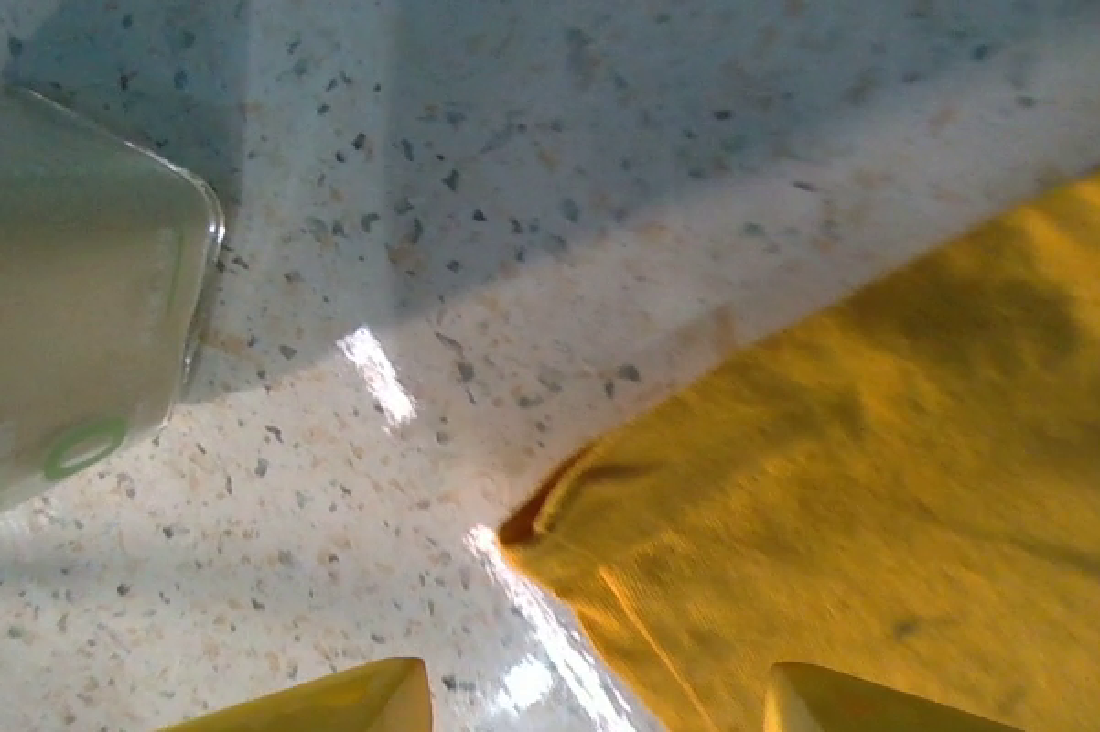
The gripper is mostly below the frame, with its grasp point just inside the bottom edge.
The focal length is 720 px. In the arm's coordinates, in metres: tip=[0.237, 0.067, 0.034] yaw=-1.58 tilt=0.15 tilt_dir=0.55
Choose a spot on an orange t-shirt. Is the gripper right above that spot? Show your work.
Orange t-shirt: pixel (916, 460)
Where the gripper would land: (607, 604)
Offset right in the picture ≈ 0.044 m
Offset up in the picture ≈ 0.025 m
Picture right, in the arm's axes = (cos(yaw), sin(yaw)) = (cos(-1.58), sin(-1.58)) = (-0.009, -1.000)
Picture up, in the arm's axes = (-sin(yaw), cos(yaw)) = (1.000, -0.009)
Move = offset right × picture right + offset up × picture up = 0.044 × (-0.009, -1.000) + 0.025 × (1.000, -0.009) = (0.025, -0.044) m
Goal = tip + move = (0.237, 0.067) + (0.025, -0.044) = (0.262, 0.023) m
Length of the move = √(0.025² + (-0.044)²) = 0.051 m
Lined up (within 0.02 m)? 0.051 ≥ 0.02, so no
